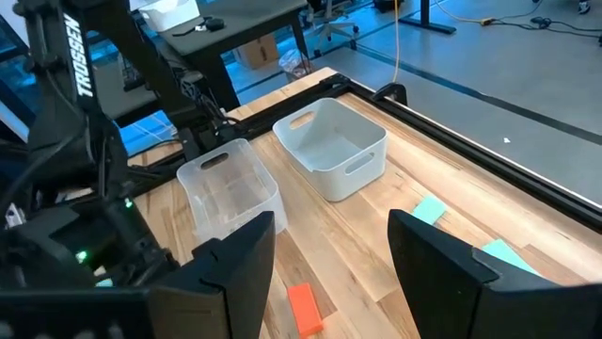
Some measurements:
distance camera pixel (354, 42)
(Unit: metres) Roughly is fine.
3.45
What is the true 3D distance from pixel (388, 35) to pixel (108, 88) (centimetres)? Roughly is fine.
312
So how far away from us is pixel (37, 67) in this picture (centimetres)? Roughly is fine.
31
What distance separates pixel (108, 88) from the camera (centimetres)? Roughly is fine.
109
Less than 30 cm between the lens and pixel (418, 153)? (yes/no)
No.
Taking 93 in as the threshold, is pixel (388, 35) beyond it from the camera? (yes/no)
Yes.
